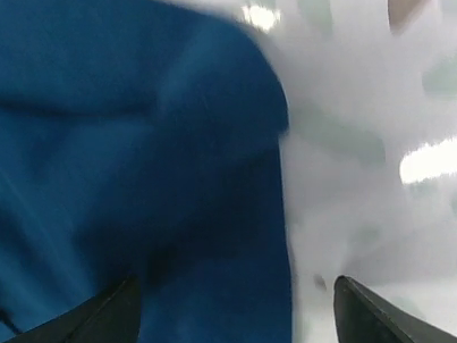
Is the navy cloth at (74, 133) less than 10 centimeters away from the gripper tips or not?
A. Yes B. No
A
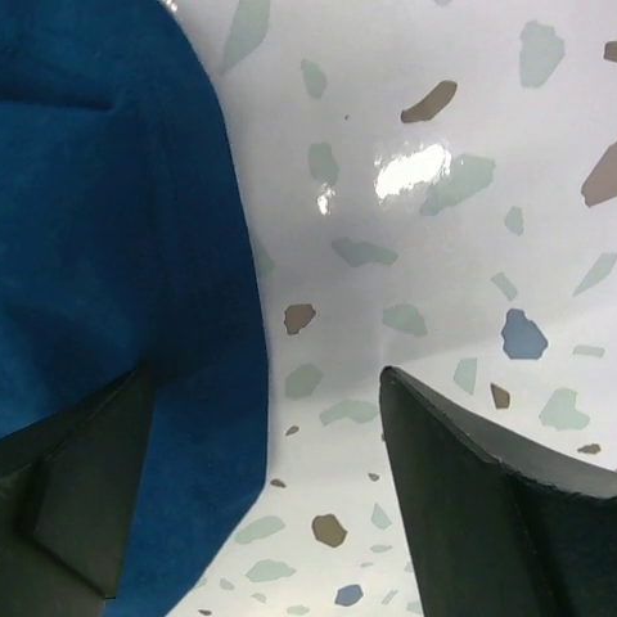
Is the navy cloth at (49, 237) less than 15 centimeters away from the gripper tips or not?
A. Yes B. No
A
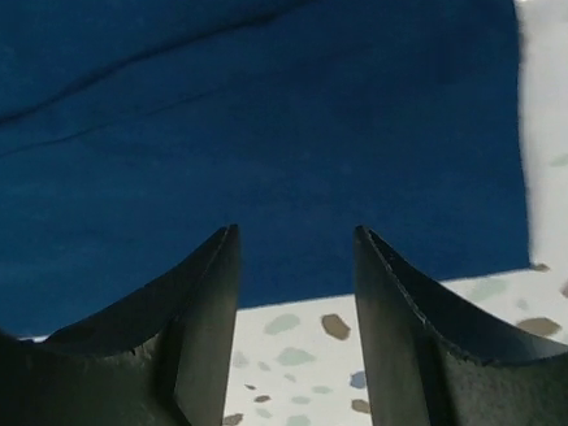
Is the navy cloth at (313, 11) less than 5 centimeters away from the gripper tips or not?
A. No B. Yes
A
